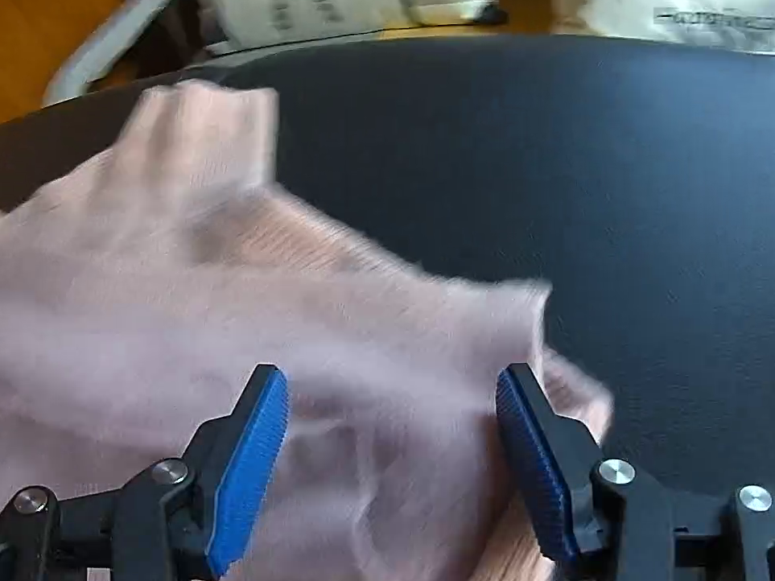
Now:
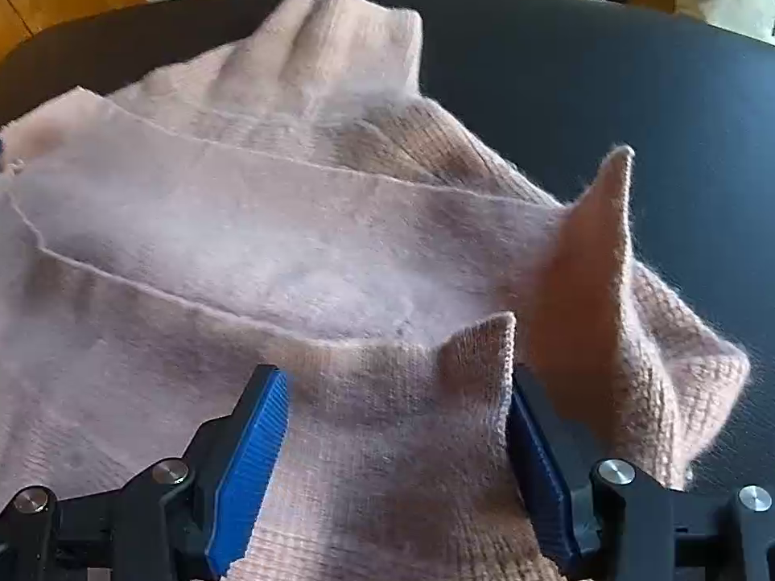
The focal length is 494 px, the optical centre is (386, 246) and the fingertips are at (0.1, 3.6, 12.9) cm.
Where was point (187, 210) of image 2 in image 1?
[74, 325]
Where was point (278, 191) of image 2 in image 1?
[149, 297]
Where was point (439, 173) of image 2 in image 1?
[287, 257]
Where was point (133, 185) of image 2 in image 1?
[31, 305]
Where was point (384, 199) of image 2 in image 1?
[242, 291]
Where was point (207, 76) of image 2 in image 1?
[86, 185]
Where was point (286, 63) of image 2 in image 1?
[150, 164]
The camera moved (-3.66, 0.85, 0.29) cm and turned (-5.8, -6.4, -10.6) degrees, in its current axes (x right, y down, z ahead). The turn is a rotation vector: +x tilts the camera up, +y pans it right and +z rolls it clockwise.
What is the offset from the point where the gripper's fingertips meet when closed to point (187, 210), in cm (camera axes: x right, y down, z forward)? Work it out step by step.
Match in image 1: (74, 325)
Lens distortion: too large to triangulate
Depth ~ 20.6 cm
Right of the camera ~ -8.8 cm
Down from the camera ~ -1.6 cm
From the fingertips = (right, down, depth) - fingertips = (-8.8, -1.6, 20.6) - (0.1, 3.6, 12.9) = (-8.9, -5.2, 7.7) cm
If I closed now, would that point be between the fingertips? no
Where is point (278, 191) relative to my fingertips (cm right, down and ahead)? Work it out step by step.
Match in image 1: (149, 297)
Lens distortion: too large to triangulate
Depth ~ 20.4 cm
Right of the camera = (x - centre x) * depth / focal length = (278 - 386) * 20.4 / 494 = -4.5 cm
Down from the camera = (y - centre y) * depth / focal length = (191 - 246) * 20.4 / 494 = -2.3 cm
From the fingertips = (right, down, depth) - fingertips = (-4.5, -2.3, 20.4) - (0.1, 3.6, 12.9) = (-4.6, -5.9, 7.5) cm
If I closed now, would that point be between the fingertips? no
